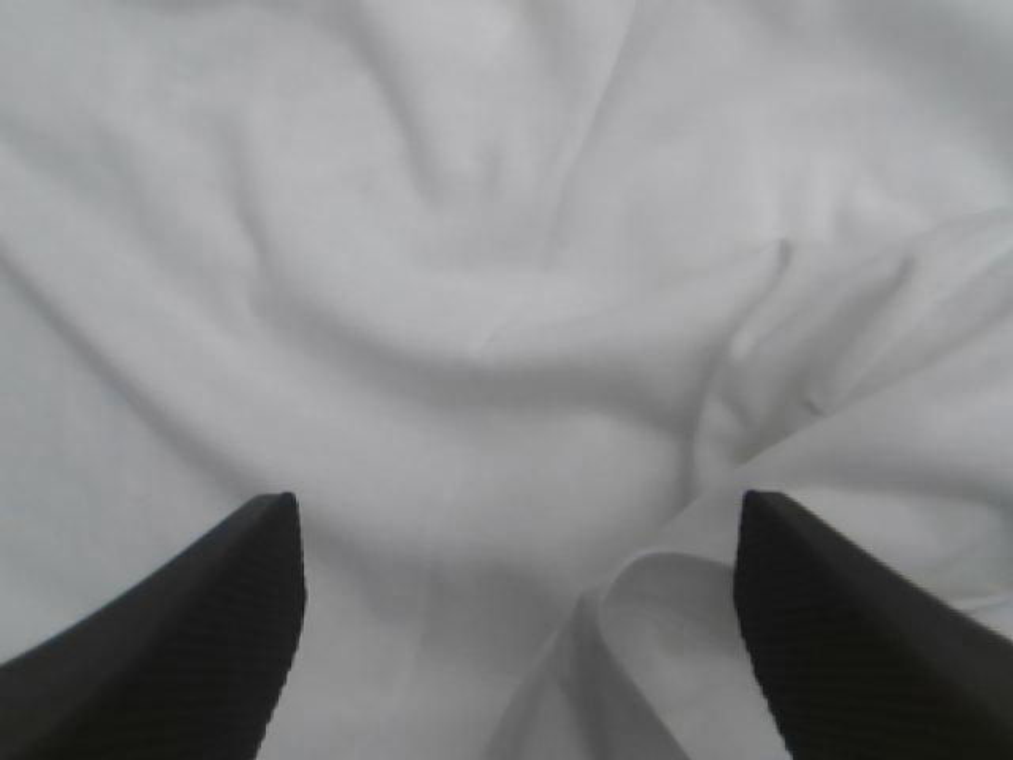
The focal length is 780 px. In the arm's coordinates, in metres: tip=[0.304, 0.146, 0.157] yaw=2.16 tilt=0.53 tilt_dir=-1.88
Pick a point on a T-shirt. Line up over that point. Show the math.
T-shirt: at (477, 238)
Going straight down, the gripper lands at: (610, 490)
Offset right in the picture ≈ -0.038 m
Offset up in the picture ≈ 0.064 m
Picture right, in the arm's axes = (cos(yaw), sin(yaw)) = (cos(2.16), sin(2.16)) = (-0.556, 0.831)
Picture up, in the arm's axes = (-sin(yaw), cos(yaw)) = (-0.831, -0.556)
Move = offset right × picture right + offset up × picture up = -0.038 × (-0.556, 0.831) + 0.064 × (-0.831, -0.556) = (-0.032, -0.067) m
Goal = tip + move = (0.304, 0.146) + (-0.032, -0.067) = (0.272, 0.079) m
Distance to move = √((-0.032)² + (-0.067)²) = 0.074 m
Lined up before moving (within 0.02 m)? 0.074 ≥ 0.02, so no
